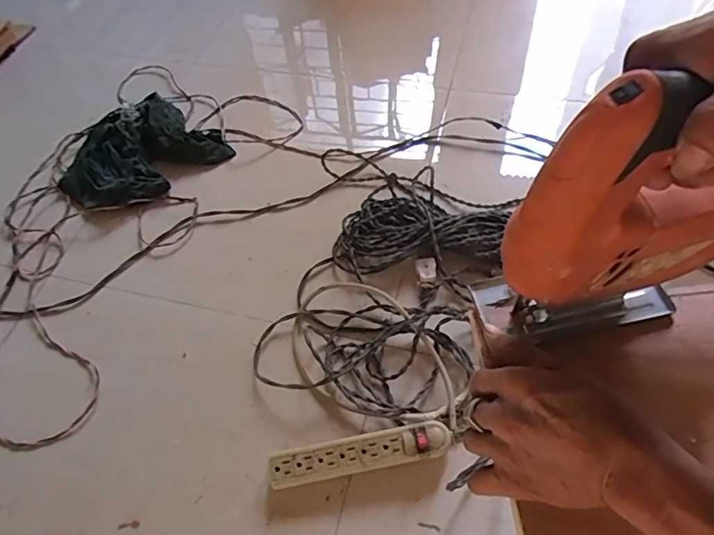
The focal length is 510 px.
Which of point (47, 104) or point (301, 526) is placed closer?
point (301, 526)

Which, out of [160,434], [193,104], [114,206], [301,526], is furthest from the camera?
[193,104]

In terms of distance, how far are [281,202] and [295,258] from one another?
12.9 centimetres

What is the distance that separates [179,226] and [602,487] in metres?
0.80

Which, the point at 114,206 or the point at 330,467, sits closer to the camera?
the point at 330,467

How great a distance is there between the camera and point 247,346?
77.2cm

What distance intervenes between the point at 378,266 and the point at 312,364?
18.8cm

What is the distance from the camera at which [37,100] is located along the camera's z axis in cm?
133.5

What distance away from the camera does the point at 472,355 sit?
2.437 feet

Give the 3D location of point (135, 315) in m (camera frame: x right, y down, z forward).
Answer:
(-0.358, 0.078, 0.825)

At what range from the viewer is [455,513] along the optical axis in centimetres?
62.4

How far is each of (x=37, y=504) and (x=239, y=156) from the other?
2.143ft

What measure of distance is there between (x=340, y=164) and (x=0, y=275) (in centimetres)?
62.7

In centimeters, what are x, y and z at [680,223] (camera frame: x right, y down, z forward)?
(19.1, -2.6, 30.2)

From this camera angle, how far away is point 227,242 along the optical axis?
35.02 inches

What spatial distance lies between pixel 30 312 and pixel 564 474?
0.86 meters

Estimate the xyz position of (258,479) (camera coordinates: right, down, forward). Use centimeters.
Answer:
(-12.9, 27.9, 67.0)

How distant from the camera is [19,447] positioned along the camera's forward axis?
0.72 metres

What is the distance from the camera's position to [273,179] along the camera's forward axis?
962 millimetres

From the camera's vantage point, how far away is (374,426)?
0.69m

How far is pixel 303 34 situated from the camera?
106.83 inches

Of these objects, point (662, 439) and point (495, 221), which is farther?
point (495, 221)

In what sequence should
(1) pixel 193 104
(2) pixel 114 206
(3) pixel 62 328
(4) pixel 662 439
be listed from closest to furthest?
1. (4) pixel 662 439
2. (3) pixel 62 328
3. (2) pixel 114 206
4. (1) pixel 193 104
